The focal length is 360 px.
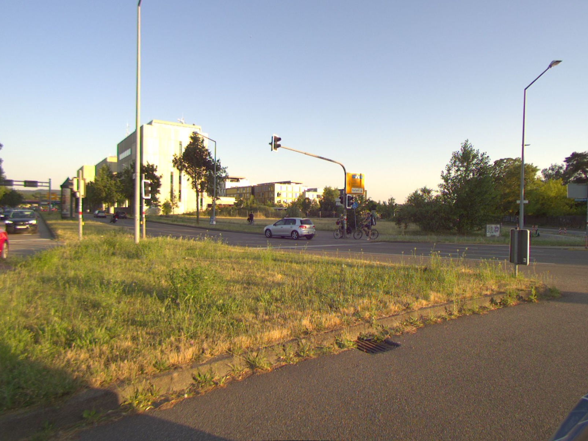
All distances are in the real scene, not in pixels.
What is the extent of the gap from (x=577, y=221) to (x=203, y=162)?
58.4m

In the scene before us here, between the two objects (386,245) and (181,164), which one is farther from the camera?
(181,164)

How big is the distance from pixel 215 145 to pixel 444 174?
24.7 m

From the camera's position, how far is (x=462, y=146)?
100ft

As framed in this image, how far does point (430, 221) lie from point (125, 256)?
27063mm

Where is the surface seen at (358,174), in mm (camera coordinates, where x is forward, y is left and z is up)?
(26504, -4701, 3274)

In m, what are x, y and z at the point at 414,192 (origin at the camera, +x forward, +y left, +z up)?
(31.32, -10.44, 2.39)

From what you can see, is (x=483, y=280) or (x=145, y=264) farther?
(x=145, y=264)

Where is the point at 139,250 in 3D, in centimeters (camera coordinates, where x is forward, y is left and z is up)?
(1081, 454, -86)

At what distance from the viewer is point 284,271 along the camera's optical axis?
27.1ft

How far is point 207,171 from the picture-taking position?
46742mm

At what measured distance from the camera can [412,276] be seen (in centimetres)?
759

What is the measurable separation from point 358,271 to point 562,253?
526 inches

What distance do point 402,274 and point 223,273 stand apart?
12.7 ft

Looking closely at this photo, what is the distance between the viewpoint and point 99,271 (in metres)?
7.77

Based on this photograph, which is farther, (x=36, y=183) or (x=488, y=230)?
(x=36, y=183)

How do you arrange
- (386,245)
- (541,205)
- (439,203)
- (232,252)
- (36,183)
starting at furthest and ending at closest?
1. (36,183)
2. (541,205)
3. (439,203)
4. (386,245)
5. (232,252)

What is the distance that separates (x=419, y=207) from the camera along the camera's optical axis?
30.5 metres

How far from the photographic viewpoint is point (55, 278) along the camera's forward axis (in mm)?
6998

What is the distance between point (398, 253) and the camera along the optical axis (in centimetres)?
1502

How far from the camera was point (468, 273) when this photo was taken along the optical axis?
8016 millimetres

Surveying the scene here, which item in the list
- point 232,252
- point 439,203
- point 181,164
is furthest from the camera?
point 181,164

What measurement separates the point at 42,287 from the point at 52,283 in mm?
434
